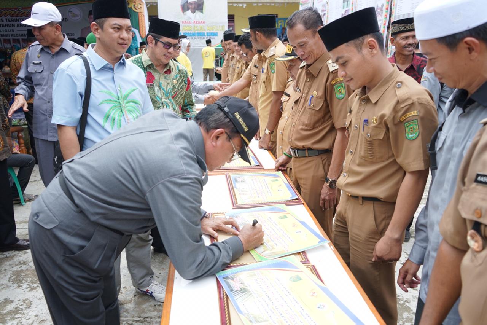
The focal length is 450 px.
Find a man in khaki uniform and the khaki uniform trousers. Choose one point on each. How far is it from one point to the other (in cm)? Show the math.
Man in khaki uniform: at (316, 120), depth ≈ 204.9 cm
Khaki uniform trousers: at (314, 185), depth ≈ 213.8 cm
Gap across the image ≈ 30.1 cm
Depth gap = 213.8 − 204.9 = 8.9 cm
Distance = √(gap across the image² + depth gap²) = √(30.1² + 8.9²) = 31.4 cm
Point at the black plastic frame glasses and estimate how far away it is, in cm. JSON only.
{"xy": [169, 45], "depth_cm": 225.3}
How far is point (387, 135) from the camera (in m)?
1.526
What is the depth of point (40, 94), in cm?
255.1
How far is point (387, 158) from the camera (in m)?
1.548
